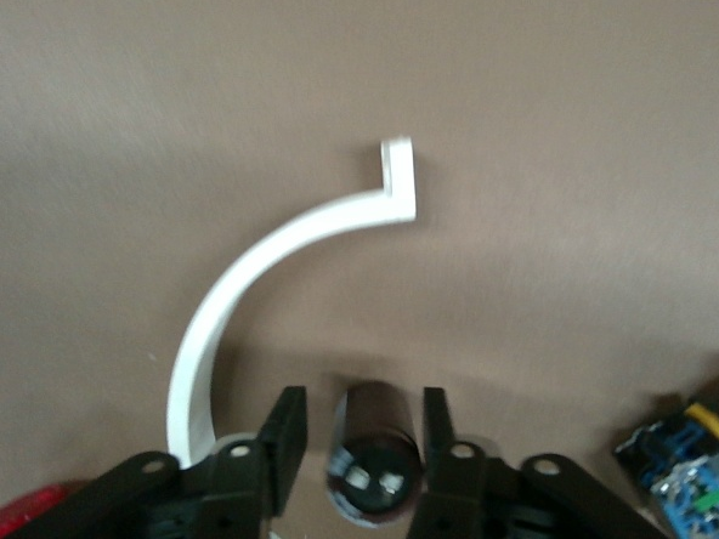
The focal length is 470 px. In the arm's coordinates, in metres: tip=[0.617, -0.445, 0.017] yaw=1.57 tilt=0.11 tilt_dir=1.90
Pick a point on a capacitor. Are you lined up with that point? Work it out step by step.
Capacitor: pixel (377, 442)
Spot straight below the gripper: (362, 430)
Offset right in the image ≈ 0.003 m
Offset up in the image ≈ 0.009 m (as if seen from straight overhead; perspective puts the point's pixel below the landing spot)
Image right, in the arm's axes = (cos(yaw), sin(yaw)) = (cos(1.57), sin(1.57)) = (0.001, 1.000)
Image up, in the arm's axes = (-sin(yaw), cos(yaw)) = (-1.000, 0.001)
Move = offset right * image right + offset up * image up = 0.003 * (0.001, 1.000) + 0.009 * (-1.000, 0.001) = (-0.009, 0.003) m
New position = tip + move = (0.617, -0.445) + (-0.009, 0.003) = (0.608, -0.442) m
Length of the move = sqrt((-0.009)^2 + 0.003^2) = 0.009 m
Lined up (within 0.02 m)? 0.009 < 0.02, so yes
